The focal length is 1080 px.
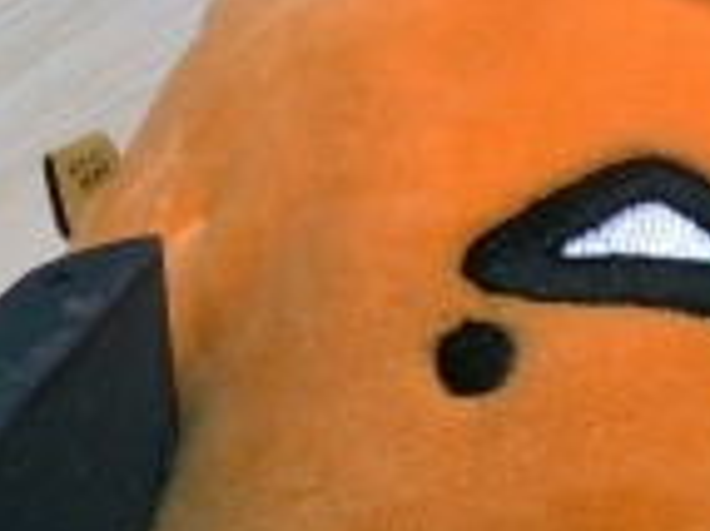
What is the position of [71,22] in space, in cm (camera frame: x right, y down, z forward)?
(-7.3, -6.4, 29.3)

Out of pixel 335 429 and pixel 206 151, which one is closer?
pixel 335 429

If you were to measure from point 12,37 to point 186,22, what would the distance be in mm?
44

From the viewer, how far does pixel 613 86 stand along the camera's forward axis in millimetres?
91

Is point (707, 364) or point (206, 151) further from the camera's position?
point (206, 151)

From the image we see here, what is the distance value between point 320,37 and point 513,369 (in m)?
0.039

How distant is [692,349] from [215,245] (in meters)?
0.043

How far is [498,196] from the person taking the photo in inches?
3.47

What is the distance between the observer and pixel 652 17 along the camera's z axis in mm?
95

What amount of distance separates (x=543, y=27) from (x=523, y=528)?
1.77 inches

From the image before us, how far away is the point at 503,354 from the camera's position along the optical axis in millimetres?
83

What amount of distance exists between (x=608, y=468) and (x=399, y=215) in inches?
1.04

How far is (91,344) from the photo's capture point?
0.077 m

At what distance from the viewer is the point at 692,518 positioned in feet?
0.246

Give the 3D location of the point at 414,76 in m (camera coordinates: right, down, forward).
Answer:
(0.006, -0.017, 0.095)

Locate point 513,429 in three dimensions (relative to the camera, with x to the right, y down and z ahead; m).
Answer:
(0.012, 0.012, 0.080)

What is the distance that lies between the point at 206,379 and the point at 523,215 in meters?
0.030

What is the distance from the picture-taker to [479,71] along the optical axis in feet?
0.309

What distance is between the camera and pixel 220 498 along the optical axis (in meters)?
0.087

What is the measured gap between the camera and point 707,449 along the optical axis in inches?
3.04
